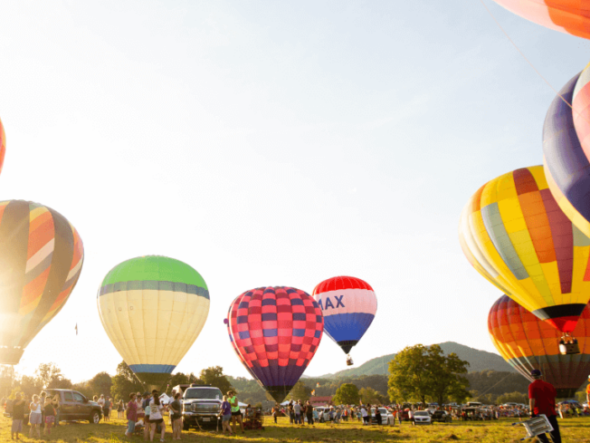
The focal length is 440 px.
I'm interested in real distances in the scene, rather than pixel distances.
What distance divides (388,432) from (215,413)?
6214 millimetres

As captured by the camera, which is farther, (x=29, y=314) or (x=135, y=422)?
(x=29, y=314)

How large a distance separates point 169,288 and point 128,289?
6.90 feet

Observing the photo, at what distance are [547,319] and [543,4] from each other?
11.7m

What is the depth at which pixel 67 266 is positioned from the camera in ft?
60.2

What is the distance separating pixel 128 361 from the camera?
76.6 feet

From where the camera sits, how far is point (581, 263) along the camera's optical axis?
14.4 metres

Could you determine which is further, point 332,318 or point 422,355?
point 422,355

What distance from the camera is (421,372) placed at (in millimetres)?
44402

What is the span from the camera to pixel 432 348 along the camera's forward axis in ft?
150

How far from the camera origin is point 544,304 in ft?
48.3

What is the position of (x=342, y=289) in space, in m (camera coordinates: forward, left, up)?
(35.17, -3.60, -5.31)

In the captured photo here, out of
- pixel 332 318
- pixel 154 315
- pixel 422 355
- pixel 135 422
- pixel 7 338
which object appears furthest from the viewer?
pixel 422 355

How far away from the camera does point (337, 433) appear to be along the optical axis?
1549 centimetres

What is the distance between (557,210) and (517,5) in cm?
967

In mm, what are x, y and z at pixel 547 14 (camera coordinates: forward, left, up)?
(6397, -3500, 2902)

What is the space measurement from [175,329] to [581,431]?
17711 mm

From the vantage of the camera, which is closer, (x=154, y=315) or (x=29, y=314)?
(x=29, y=314)

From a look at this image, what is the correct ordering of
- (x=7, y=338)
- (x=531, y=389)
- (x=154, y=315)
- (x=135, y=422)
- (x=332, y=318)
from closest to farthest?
1. (x=531, y=389)
2. (x=135, y=422)
3. (x=7, y=338)
4. (x=154, y=315)
5. (x=332, y=318)

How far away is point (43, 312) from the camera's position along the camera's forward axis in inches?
693

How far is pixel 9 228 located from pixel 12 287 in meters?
2.31

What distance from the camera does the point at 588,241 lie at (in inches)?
574

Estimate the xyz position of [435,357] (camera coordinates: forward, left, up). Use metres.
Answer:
(44.85, -13.66, -13.33)
